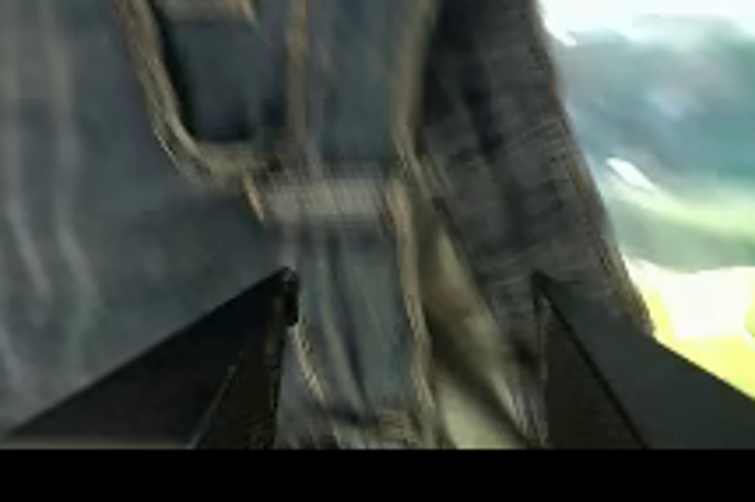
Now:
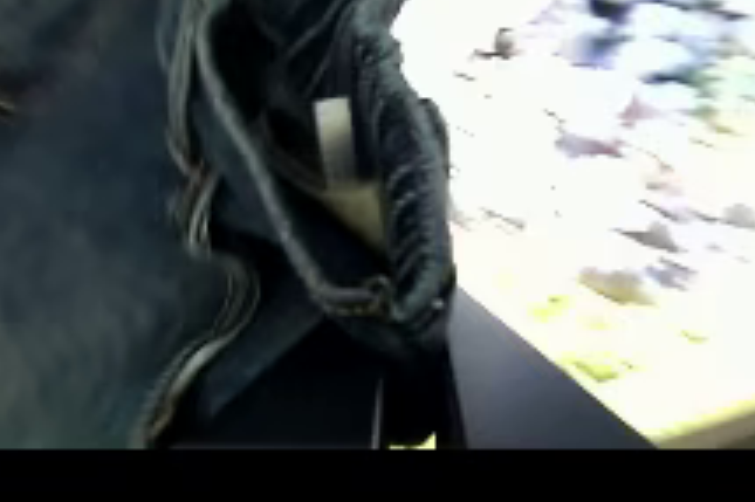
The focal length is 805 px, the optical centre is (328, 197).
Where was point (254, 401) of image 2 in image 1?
on the gripper
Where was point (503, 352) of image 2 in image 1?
on the gripper
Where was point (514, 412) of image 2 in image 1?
on the gripper
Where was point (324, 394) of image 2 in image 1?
on the gripper
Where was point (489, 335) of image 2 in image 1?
on the gripper
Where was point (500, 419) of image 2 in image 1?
on the gripper
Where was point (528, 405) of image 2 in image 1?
on the gripper
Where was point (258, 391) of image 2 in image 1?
on the gripper
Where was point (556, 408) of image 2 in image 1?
on the gripper
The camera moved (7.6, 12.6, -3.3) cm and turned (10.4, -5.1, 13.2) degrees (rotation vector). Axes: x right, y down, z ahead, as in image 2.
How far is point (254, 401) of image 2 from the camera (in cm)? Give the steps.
In image 1: it moves with the camera, so can't triangulate
Depth ≈ 10.9 cm
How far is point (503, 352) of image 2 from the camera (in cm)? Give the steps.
In image 1: it moves with the camera, so can't triangulate
Depth ≈ 12.5 cm
